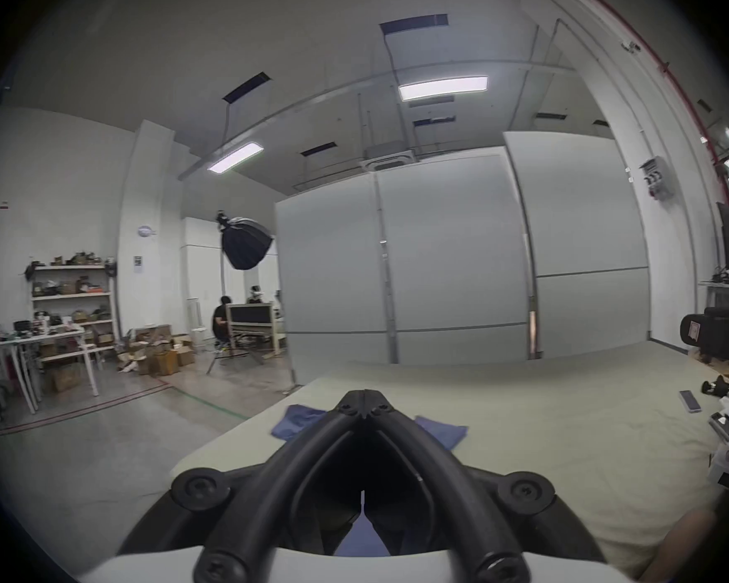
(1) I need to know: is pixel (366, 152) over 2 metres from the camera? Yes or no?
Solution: yes
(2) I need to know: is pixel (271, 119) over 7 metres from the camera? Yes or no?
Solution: no
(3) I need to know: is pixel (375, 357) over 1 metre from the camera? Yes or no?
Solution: yes
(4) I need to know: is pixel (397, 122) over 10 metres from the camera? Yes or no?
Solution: no
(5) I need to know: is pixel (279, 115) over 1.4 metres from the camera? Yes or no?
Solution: yes
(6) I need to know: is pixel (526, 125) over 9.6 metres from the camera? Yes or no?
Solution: no
